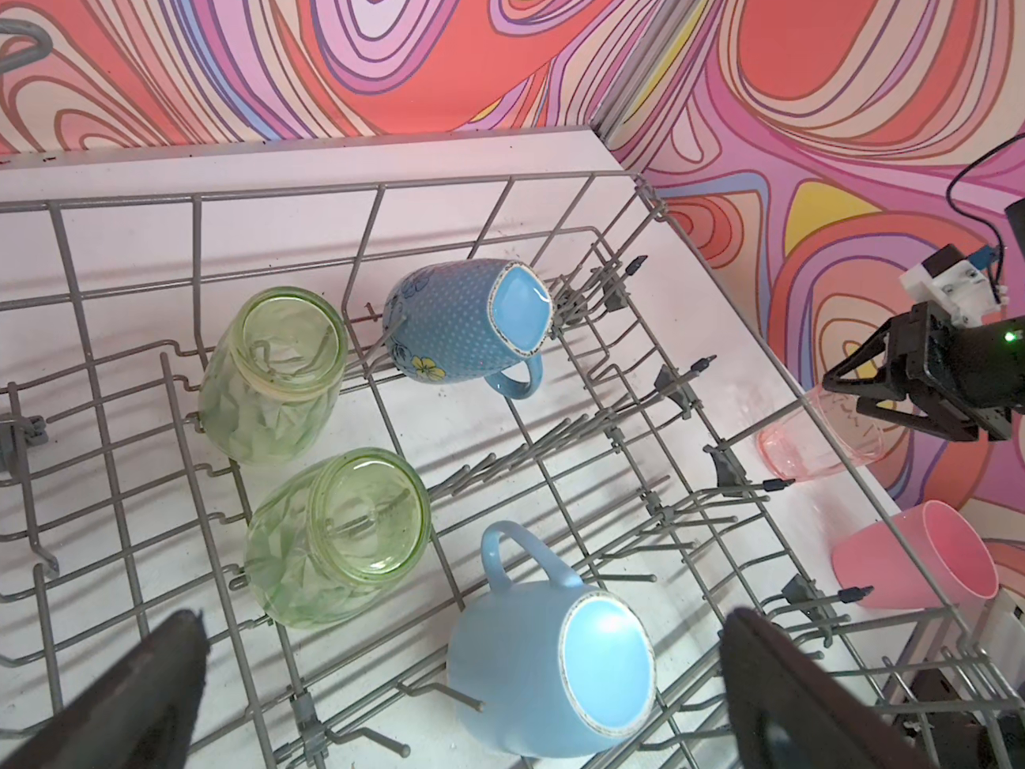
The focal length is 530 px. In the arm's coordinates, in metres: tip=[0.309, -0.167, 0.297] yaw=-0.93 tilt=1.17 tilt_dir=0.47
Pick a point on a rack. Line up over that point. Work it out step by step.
Rack: pixel (12, 473)
Where the gripper would land: (280, 745)
Offset right in the picture ≈ -0.179 m
Offset up in the picture ≈ 0.125 m
Picture right, in the arm's axes = (cos(yaw), sin(yaw)) = (cos(-0.93), sin(-0.93)) = (0.598, -0.802)
Picture up, in the arm's axes = (-sin(yaw), cos(yaw)) = (0.802, 0.598)
Move = offset right × picture right + offset up × picture up = -0.179 × (0.598, -0.802) + 0.125 × (0.802, 0.598) = (-0.007, 0.218) m
Target = tip + move = (0.309, -0.167) + (-0.007, 0.218) = (0.302, 0.051) m
Distance to move = √((-0.007)² + 0.218²) = 0.218 m
Already lined up (within 0.02 m)? 0.218 ≥ 0.02, so no
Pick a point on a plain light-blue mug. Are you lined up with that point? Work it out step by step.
Plain light-blue mug: pixel (549, 651)
Where the gripper would land: (280, 745)
Offset right in the picture ≈ 0.107 m
Offset up in the picture ≈ 0.029 m
Picture right, in the arm's axes = (cos(yaw), sin(yaw)) = (cos(-0.93), sin(-0.93)) = (0.598, -0.802)
Picture up, in the arm's axes = (-sin(yaw), cos(yaw)) = (0.802, 0.598)
Move = offset right × picture right + offset up × picture up = 0.107 × (0.598, -0.802) + 0.029 × (0.802, 0.598) = (0.087, -0.068) m
Target = tip + move = (0.309, -0.167) + (0.087, -0.068) = (0.396, -0.235) m
Distance to move = √(0.087² + (-0.068)²) = 0.110 m
Lined up (within 0.02 m)? 0.110 ≥ 0.02, so no
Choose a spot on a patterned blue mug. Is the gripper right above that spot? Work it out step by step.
Patterned blue mug: pixel (465, 312)
Where the gripper would land: (280, 745)
Offset right in the picture ≈ 0.054 m
Offset up in the picture ≈ 0.190 m
Picture right, in the arm's axes = (cos(yaw), sin(yaw)) = (cos(-0.93), sin(-0.93)) = (0.598, -0.802)
Picture up, in the arm's axes = (-sin(yaw), cos(yaw)) = (0.802, 0.598)
Move = offset right × picture right + offset up × picture up = 0.054 × (0.598, -0.802) + 0.190 × (0.802, 0.598) = (0.185, 0.070) m
Target = tip + move = (0.309, -0.167) + (0.185, 0.070) = (0.494, -0.097) m
Distance to move = √(0.185² + 0.070²) = 0.198 m
Lined up (within 0.02 m)? 0.198 ≥ 0.02, so no
